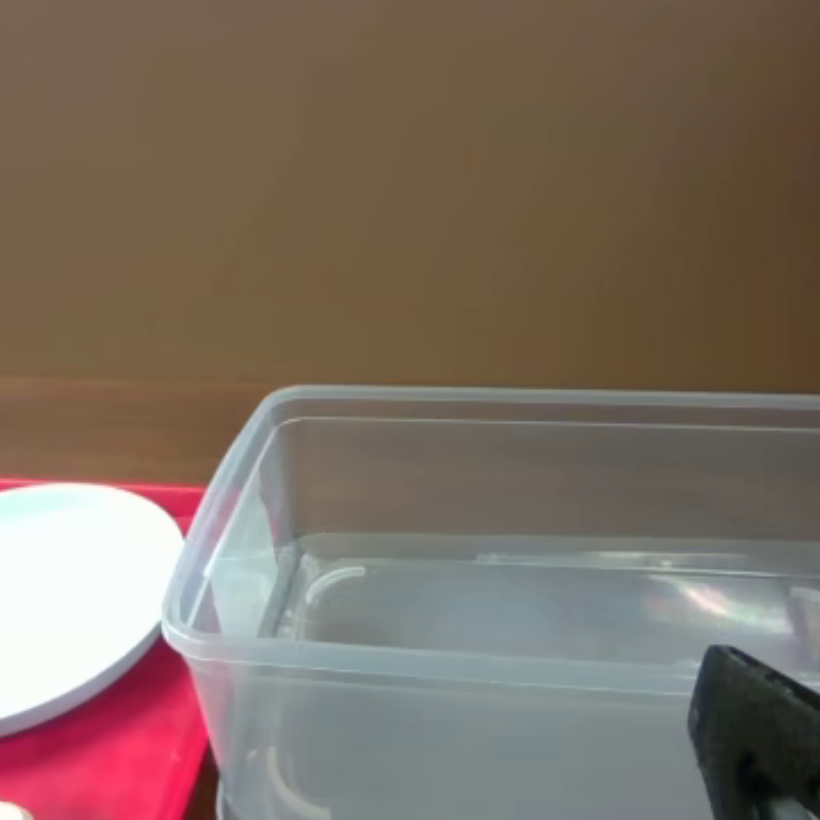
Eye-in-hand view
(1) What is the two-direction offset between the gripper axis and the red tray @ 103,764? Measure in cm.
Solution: left by 10 cm; down by 18 cm
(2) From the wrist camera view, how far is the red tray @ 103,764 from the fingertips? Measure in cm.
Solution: 25 cm
